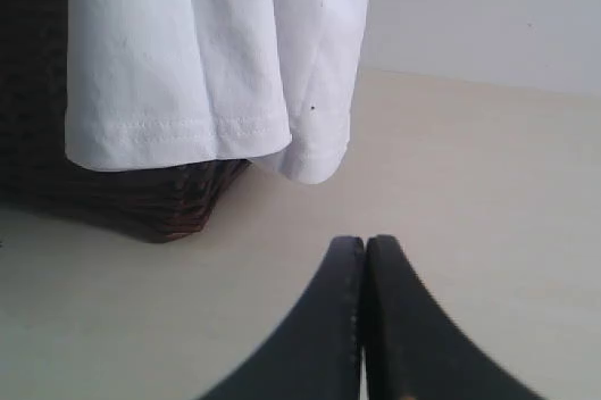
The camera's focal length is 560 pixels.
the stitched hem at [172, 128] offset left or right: left by 8.1 cm
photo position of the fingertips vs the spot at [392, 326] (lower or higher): higher
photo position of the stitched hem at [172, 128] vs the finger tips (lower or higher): higher
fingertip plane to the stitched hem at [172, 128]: 12.9 cm
